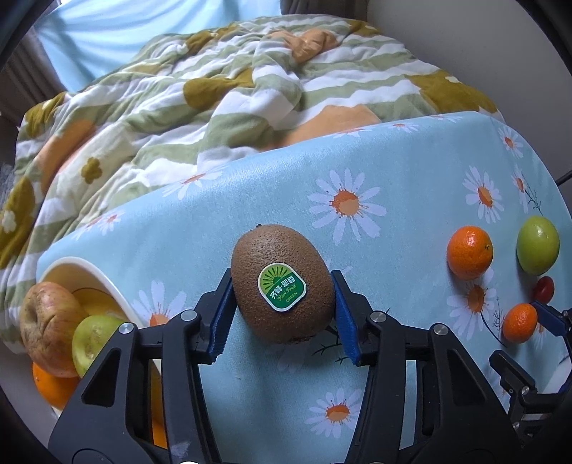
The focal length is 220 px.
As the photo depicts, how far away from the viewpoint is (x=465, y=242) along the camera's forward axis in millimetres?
103

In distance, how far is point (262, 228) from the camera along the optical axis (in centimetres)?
11.3

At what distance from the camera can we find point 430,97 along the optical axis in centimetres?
35.3

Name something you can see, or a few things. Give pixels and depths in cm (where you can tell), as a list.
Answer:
- brown kiwi (282, 285): 9.1 cm
- daisy-print tablecloth (411, 171): 15.1 cm
- orange (53, 389)
- apple (48, 328)
- cream bowl (89, 271)
- green fruit (92, 338)

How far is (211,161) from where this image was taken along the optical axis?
0.30m

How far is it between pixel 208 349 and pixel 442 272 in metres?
0.15

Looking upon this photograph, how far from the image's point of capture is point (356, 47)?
52.5 centimetres

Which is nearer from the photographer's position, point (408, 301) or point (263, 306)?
point (263, 306)

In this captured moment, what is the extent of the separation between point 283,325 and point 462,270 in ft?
0.38

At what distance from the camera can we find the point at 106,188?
38.1 cm

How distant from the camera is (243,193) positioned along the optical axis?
149 millimetres

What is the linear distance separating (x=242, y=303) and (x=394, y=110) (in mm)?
440

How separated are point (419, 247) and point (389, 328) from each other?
0.275 ft

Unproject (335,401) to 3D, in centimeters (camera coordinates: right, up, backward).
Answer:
(3.1, -11.1, -9.6)

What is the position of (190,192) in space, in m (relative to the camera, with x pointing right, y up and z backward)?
(-0.070, 0.019, -0.153)

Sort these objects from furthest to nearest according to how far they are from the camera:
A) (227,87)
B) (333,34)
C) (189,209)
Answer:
(333,34)
(227,87)
(189,209)

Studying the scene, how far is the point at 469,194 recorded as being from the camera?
142 millimetres

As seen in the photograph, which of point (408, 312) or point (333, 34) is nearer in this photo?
point (408, 312)
